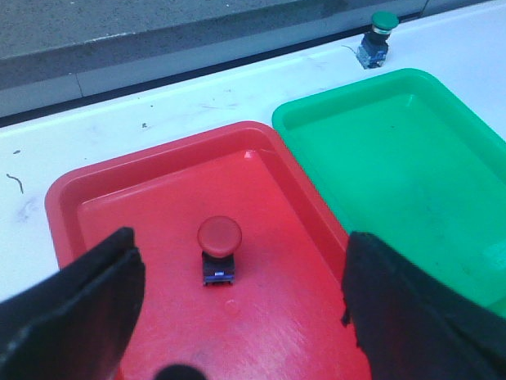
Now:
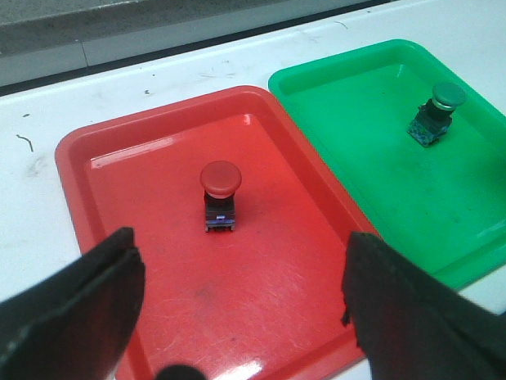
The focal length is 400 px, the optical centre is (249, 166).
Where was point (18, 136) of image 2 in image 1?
[8, 175]
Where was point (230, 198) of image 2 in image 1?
[229, 257]
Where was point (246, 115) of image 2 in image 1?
[248, 152]
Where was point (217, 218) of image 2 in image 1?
[216, 274]
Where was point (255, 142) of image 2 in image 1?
[257, 181]
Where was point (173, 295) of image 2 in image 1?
[167, 360]
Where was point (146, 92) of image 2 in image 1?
[144, 125]
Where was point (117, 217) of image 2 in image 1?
hidden
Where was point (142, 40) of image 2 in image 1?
[140, 70]
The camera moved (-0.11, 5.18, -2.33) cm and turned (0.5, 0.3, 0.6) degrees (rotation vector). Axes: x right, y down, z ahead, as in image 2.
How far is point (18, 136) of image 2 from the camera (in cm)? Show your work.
Same point in image 1: (8, 175)
Lens distortion: small
Corrected for the turn = (8, 175) rotated by (-0.5, -0.3, -0.6) degrees = (5, 181)
Parallax in y = 181 - 136 = 45 px
Pixels from centre = 181 - 166 = 15 px
Depth = (focal length * move down - pixels from centre * move ahead) / parallax = (400 * 5.18 - 15 * (-2.33)) / 45 = (2072 - (-34.95)) / 45 = 2106.95 / 45 = 46.8 cm
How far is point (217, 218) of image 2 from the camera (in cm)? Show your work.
Same point in image 1: (216, 274)
Lens distortion: small
Corrected for the turn = (216, 274) rotated by (-0.5, -0.3, -0.6) degrees = (215, 278)
Parallax in y = 278 - 218 = 60 px
Pixels from centre = 278 - 166 = 112 px
Depth = (focal length * move down - pixels from centre * move ahead) / parallax = (400 * 5.18 - 112 * (-2.33)) / 60 = (2072 - (-260.96)) / 60 = 2332.96 / 60 = 38.9 cm
